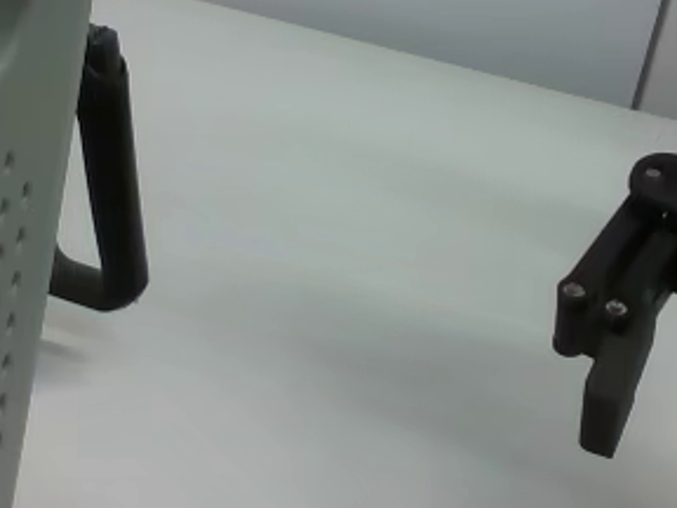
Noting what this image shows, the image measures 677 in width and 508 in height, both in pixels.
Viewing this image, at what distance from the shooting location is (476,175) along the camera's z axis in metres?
0.701

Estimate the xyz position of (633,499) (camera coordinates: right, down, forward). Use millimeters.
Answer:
(93, 77, 460)

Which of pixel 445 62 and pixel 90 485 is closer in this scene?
pixel 90 485

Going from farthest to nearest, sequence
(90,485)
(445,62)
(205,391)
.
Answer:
1. (445,62)
2. (205,391)
3. (90,485)

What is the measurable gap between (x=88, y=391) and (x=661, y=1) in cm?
54.0

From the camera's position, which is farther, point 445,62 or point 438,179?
point 445,62

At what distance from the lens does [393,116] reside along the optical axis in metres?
0.761

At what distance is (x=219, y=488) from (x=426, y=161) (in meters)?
0.316

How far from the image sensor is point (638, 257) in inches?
14.60

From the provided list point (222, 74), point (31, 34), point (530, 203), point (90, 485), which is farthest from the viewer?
point (222, 74)

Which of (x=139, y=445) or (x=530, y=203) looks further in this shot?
(x=530, y=203)

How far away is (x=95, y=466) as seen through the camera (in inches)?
16.52

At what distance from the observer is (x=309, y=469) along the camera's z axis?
0.440 m

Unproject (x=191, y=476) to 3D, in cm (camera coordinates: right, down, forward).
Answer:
(-4.3, 6.6, 42.4)

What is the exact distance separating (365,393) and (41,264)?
194 millimetres

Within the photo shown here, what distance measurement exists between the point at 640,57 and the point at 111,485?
57.3 cm

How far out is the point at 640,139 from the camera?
800 mm

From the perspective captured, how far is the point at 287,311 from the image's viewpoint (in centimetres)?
53.1

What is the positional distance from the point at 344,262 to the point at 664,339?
0.129m

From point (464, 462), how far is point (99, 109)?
0.526 feet

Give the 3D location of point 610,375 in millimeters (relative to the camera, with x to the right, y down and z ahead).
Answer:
(66, 29, 353)

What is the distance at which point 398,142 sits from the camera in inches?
28.47

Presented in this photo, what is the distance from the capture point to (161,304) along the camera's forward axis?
0.518 metres
